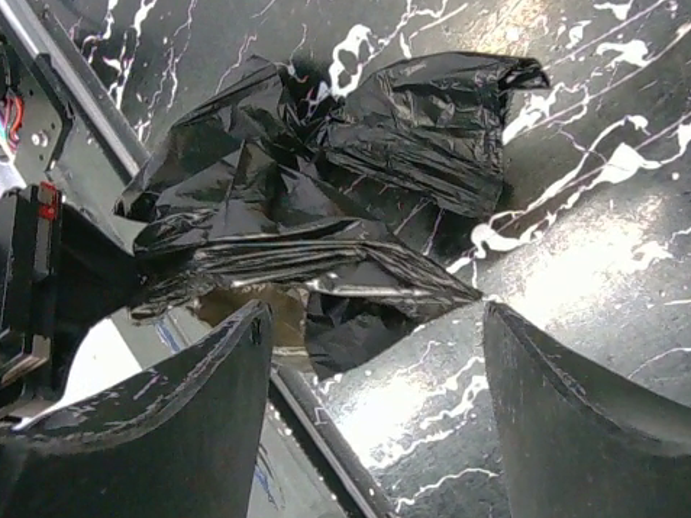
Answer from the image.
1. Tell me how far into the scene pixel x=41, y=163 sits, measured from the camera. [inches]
21.0
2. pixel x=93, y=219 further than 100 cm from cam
no
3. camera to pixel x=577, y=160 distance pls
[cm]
25.9
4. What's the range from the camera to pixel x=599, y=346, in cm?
27.4
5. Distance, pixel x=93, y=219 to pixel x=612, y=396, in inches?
19.9
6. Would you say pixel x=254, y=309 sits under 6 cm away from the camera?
no
